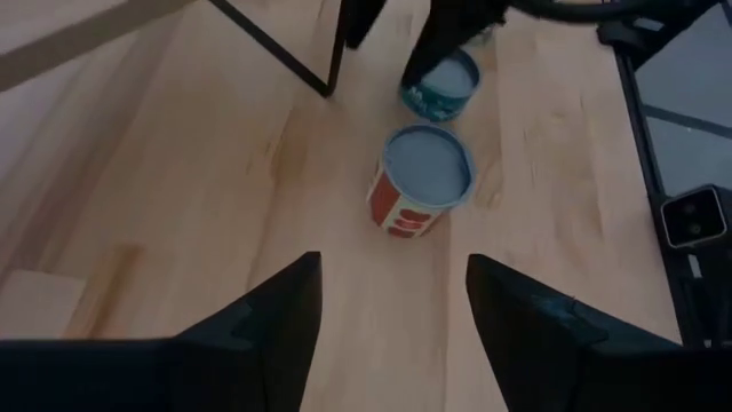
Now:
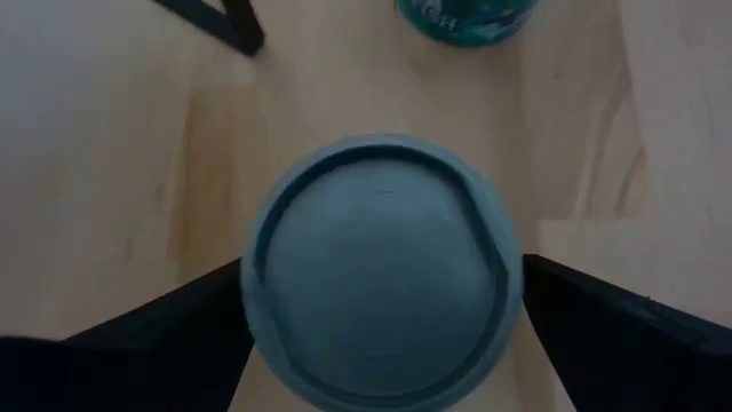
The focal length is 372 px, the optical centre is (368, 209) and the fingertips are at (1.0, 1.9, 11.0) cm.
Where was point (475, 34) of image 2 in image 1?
[434, 114]
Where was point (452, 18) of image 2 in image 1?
[425, 104]
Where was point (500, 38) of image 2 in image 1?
[445, 119]
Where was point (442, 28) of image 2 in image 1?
[420, 107]
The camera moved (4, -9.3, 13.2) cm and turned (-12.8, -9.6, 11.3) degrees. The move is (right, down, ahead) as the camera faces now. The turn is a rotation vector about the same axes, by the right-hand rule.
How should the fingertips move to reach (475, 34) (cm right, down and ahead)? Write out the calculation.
In image 1: (434, 114)
Lens distortion: small
Corrected for the turn = (434, 114) rotated by (12.8, 9.6, -11.3) degrees = (478, -8)
Parallax in y = -8 - 34 = -42 px
Pixels from centre = -8 - 209 = -217 px
Depth = (focal length * move down - pixels from centre * move ahead) / parallax = (372 * (-9.3) - (-217) * 13.2) / (-42) = (-3459.6 - (-2864.4)) / (-42) = -595.2 / (-42) = 14.2 cm
Right of the camera = (x - centre x) * depth / focal length = (475 - 368) * 14.2 / 372 = 4.1 cm
Down from the camera = (y - centre y) * depth / focal length = (34 - 209) * 14.2 / 372 = -6.7 cm
From the fingertips = (right, down, depth) - fingertips = (4.1, -6.7, 14.2) - (1.0, 1.9, 11.0) = (3.1, -8.6, 3.2) cm
Between the fingers? no
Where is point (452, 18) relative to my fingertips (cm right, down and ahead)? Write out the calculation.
In image 1: (425, 104)
Lens distortion: small
Corrected for the turn = (425, 104) rotated by (12.8, 9.6, -11.3) degrees = (466, -17)
Parallax in y = -17 - 18 = -35 px
Pixels from centre = -17 - 209 = -226 px
Depth = (focal length * move down - pixels from centre * move ahead) / parallax = (372 * (-9.3) - (-226) * 13.2) / (-35) = (-3459.6 - (-2983.2)) / (-35) = -476.4 / (-35) = 13.6 cm
Right of the camera = (x - centre x) * depth / focal length = (452 - 368) * 13.6 / 372 = 3.1 cm
Down from the camera = (y - centre y) * depth / focal length = (18 - 209) * 13.6 / 372 = -7.0 cm
From the fingertips = (right, down, depth) - fingertips = (3.1, -7.0, 13.6) - (1.0, 1.9, 11.0) = (2.1, -8.9, 2.6) cm
Between the fingers? no
